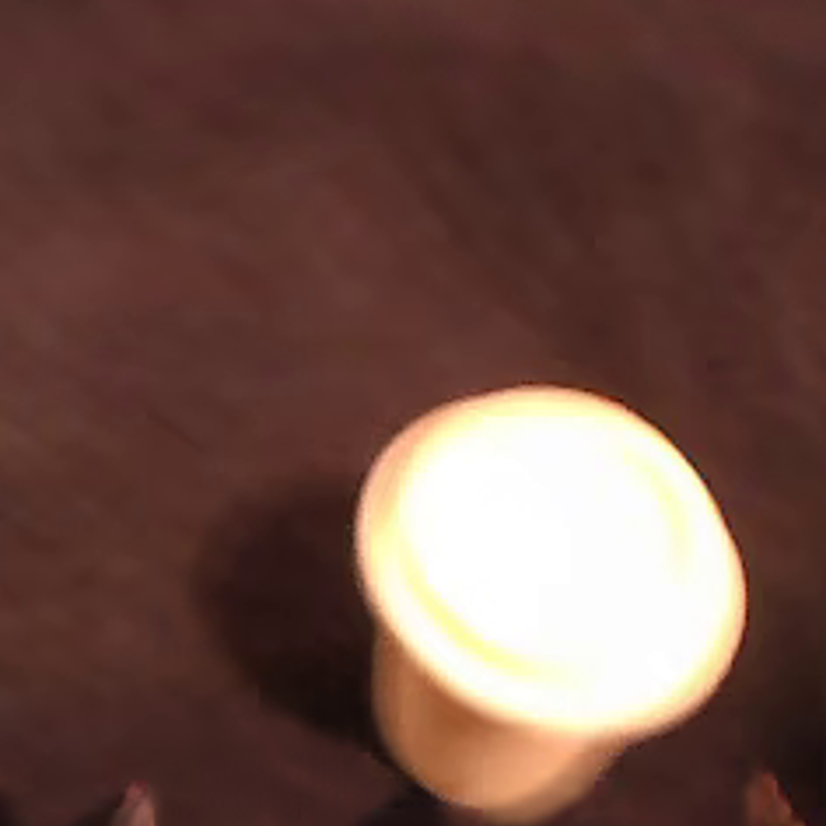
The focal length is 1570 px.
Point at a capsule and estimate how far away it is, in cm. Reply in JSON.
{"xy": [547, 589], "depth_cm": 15.4}
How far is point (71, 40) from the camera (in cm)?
24.4
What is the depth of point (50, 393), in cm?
20.4
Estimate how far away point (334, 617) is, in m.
0.191
